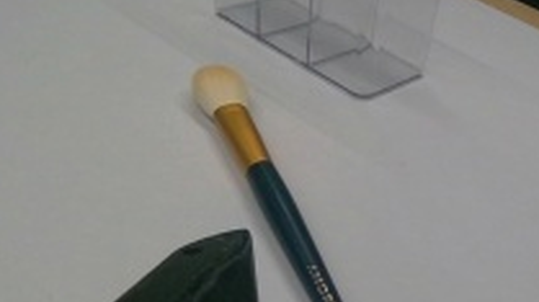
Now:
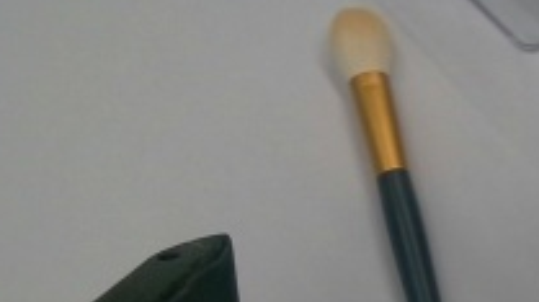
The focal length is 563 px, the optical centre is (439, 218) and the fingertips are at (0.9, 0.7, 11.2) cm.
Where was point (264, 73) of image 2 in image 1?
[130, 116]
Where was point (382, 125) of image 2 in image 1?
[247, 136]
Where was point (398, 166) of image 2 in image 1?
[265, 160]
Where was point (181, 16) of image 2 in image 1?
[44, 79]
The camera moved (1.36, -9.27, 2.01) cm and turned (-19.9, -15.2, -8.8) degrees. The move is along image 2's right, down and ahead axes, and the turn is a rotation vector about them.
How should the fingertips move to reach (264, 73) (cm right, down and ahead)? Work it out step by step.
Match in image 1: (130, 116)
Lens distortion: small
Corrected for the turn = (130, 116) rotated by (19.9, 15.2, 8.8) degrees = (309, -125)
Parallax in y = -125 - 73 = -198 px
Pixels from centre = -125 - 218 = -343 px
Depth = (focal length · move down - pixels from centre · move ahead) / parallax = (563 · (-9.27) - (-343) · 2.01) / (-198) = (-5219.01 - (-689.43)) / (-198) = -4529.58 / (-198) = 22.9 cm
Right of the camera = (x - centre x) · depth / focal length = (264 - 439) · 22.9 / 563 = -7.1 cm
Down from the camera = (y - centre y) · depth / focal length = (73 - 218) · 22.9 / 563 = -5.9 cm
From the fingertips = (right, down, depth) - fingertips = (-7.1, -5.9, 22.9) - (0.9, 0.7, 11.2) = (-8.0, -6.6, 11.7) cm
Between the fingers? no
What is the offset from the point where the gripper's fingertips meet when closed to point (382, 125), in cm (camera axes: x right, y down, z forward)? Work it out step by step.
Match in image 1: (247, 136)
Lens distortion: small
Corrected for the turn = (247, 136) rotated by (19.9, 15.2, 8.8) degrees = (422, -94)
Parallax in y = -94 - 125 = -219 px
Pixels from centre = -94 - 218 = -312 px
Depth = (focal length · move down - pixels from centre · move ahead) / parallax = (563 · (-9.27) - (-312) · 2.01) / (-219) = (-5219.01 - (-627.12)) / (-219) = -4591.89 / (-219) = 21.0 cm
Right of the camera = (x - centre x) · depth / focal length = (382 - 439) · 21.0 / 563 = -2.1 cm
Down from the camera = (y - centre y) · depth / focal length = (125 - 218) · 21.0 / 563 = -3.5 cm
From the fingertips = (right, down, depth) - fingertips = (-2.1, -3.5, 21.0) - (0.9, 0.7, 11.2) = (-3.0, -4.2, 9.8) cm
Between the fingers? no
